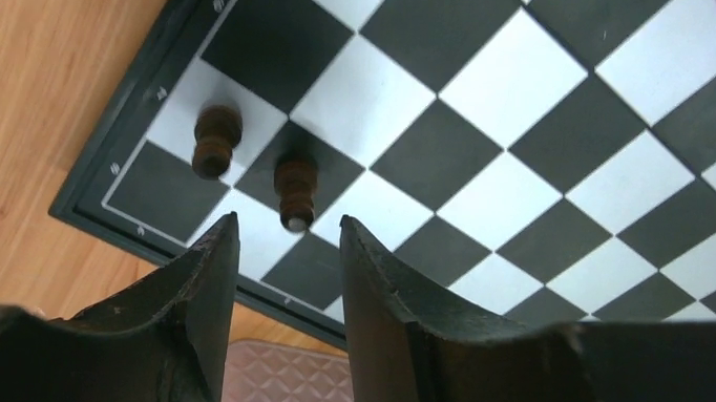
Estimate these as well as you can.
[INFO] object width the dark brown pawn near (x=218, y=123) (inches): 0.5
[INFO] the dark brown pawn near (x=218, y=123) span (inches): 1.0
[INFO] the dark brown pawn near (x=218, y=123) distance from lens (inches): 5.8
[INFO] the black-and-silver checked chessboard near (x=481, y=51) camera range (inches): 5.6
